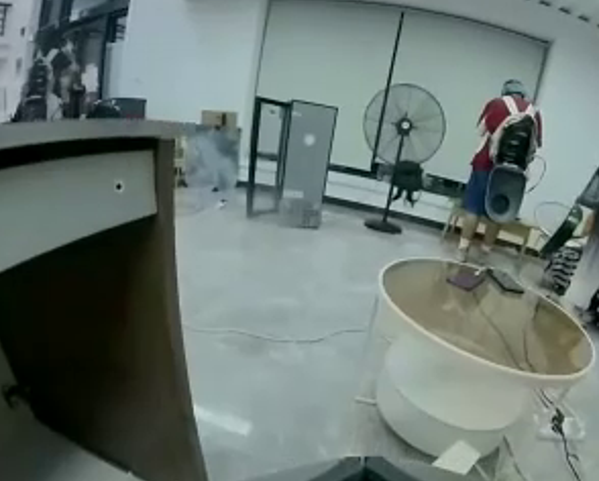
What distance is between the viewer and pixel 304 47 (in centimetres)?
385.1

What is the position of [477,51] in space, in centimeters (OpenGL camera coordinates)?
(196.9, 234.1, -309.8)

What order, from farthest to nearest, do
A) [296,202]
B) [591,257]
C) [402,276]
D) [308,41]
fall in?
[308,41] > [296,202] > [591,257] > [402,276]

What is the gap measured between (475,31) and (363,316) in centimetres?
373.0

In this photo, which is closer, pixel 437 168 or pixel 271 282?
pixel 271 282

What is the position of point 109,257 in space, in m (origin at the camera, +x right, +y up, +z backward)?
(-0.189, -0.011, -0.291)

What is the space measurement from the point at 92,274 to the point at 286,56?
14.482 feet

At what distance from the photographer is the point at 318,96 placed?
13.017 ft

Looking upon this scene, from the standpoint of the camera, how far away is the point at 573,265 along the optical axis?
75.70 inches

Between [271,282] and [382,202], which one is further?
[382,202]

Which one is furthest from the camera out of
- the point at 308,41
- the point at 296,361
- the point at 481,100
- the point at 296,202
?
the point at 308,41

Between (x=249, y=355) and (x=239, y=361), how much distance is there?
50mm

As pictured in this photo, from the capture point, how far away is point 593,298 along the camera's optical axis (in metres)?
1.605

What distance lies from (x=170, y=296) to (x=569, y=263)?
2.924 meters

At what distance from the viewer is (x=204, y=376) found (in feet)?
3.217

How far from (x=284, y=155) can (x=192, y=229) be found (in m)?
0.957

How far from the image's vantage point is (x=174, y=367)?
1.014ft

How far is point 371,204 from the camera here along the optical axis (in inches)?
156.48

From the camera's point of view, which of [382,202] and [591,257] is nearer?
[591,257]

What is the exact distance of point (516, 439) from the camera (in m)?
0.722

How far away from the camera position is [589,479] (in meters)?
0.517

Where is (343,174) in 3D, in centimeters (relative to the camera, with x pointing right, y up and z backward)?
(55.8, 88.2, -406.1)

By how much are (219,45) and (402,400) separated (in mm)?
4813
